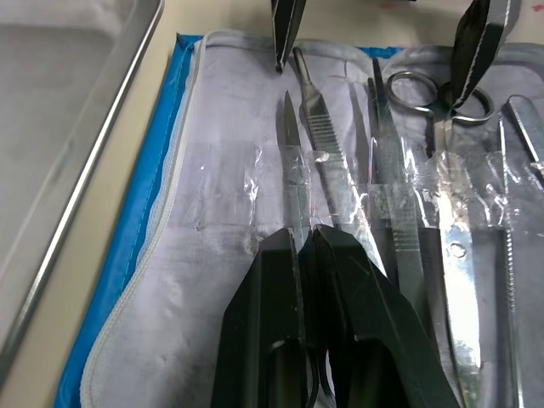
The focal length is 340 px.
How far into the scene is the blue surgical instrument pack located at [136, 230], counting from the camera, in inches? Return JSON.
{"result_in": 4.6}
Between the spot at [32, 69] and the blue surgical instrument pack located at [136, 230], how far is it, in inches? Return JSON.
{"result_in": 4.8}
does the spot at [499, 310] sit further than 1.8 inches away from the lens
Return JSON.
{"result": true}
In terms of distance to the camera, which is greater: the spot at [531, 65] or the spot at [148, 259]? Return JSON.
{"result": "spot at [531, 65]"}
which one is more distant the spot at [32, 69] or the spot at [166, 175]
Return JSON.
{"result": "spot at [32, 69]"}
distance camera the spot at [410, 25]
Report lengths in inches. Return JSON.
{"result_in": 6.9}
